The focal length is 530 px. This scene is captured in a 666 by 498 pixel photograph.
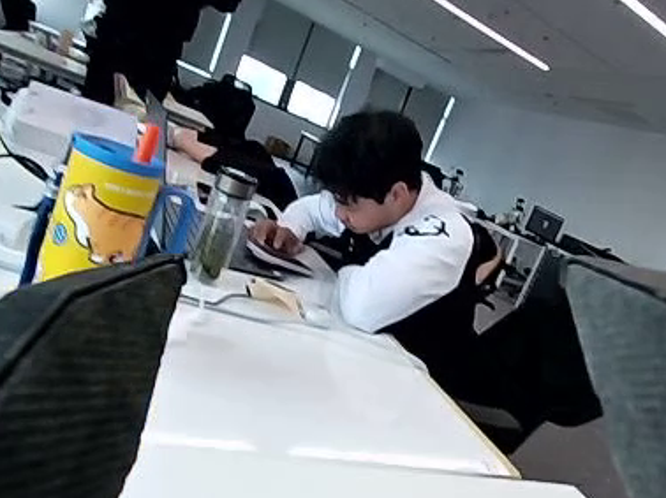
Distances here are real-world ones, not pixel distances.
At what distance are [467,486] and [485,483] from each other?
3.1 centimetres

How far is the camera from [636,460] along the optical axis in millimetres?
76

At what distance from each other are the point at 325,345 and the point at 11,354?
2.569ft

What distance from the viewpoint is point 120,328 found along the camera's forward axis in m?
0.08

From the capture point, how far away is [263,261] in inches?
43.81

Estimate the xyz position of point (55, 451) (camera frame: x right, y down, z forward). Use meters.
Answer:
(-0.033, 0.024, 0.066)

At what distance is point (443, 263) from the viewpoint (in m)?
1.00

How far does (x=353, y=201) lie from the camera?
104.6cm

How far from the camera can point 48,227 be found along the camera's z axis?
0.55m

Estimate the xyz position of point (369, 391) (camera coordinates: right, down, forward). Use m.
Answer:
(0.051, 0.197, 0.737)

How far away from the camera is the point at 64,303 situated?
70 millimetres

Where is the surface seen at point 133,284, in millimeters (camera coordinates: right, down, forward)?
(-30, 5, 82)

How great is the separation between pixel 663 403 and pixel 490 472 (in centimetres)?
65.0

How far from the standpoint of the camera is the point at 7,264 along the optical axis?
2.225 ft

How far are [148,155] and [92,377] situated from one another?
516mm

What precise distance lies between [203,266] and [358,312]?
11.04 inches

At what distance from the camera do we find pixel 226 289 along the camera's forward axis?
0.89 m

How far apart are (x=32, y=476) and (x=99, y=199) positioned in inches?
19.88
